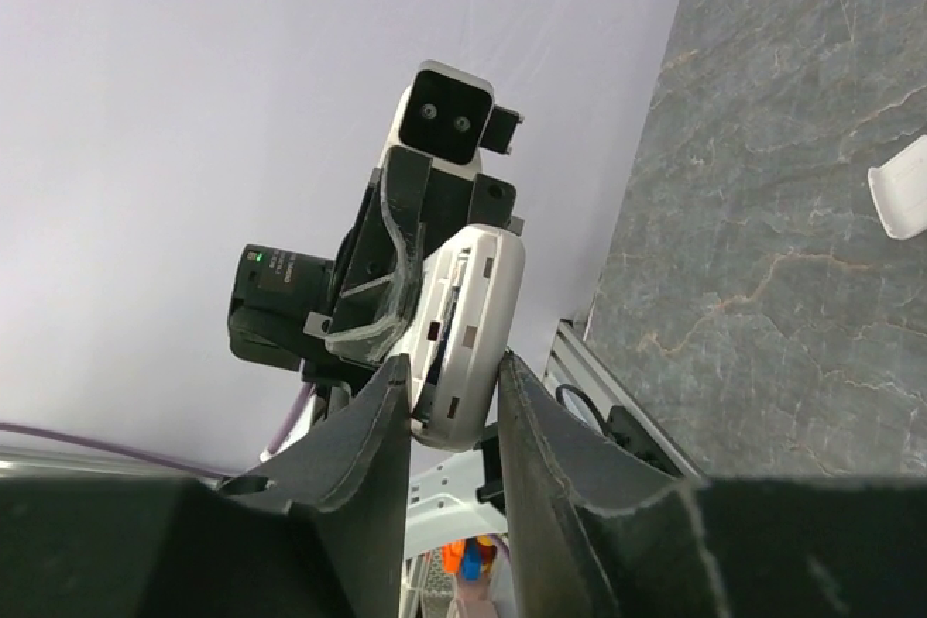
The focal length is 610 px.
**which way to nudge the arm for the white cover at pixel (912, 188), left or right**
right

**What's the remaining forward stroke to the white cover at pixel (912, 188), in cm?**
17.0

